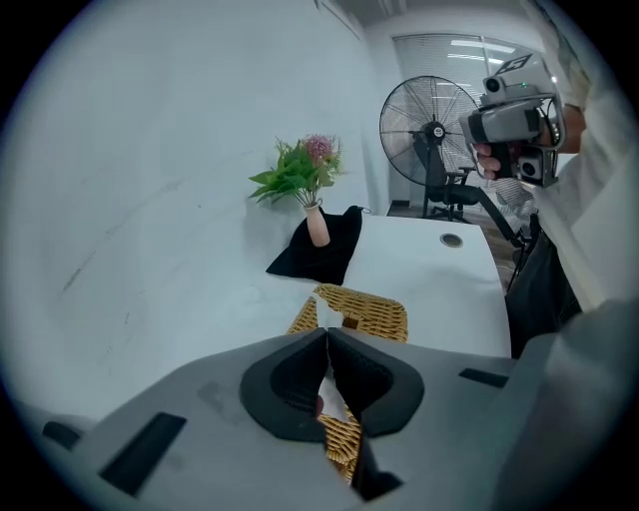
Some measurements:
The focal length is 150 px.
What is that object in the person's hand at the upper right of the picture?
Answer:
It is a grey and black handheld device with what look like camera lenses on it.
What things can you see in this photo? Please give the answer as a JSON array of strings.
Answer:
["flowers in a vase", "black cloth", "woven basket", "white table", "large fan", "office chair", "person holding a grey device", "window blinds", "gripper jaws", "white wall"]
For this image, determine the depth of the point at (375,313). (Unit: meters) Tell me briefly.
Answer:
The point at (375,313) sits about 0.171 m away.
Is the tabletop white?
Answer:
Yes, the tabletop is white.
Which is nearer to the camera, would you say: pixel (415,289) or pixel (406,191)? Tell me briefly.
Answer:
Pixel (415,289) sits closer.
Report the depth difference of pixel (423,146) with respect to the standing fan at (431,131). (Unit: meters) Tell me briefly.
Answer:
Looks like 0.111 m.
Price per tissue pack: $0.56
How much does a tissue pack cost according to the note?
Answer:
$0.56 per pack
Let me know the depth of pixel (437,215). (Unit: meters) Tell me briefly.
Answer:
About 1.606 m.
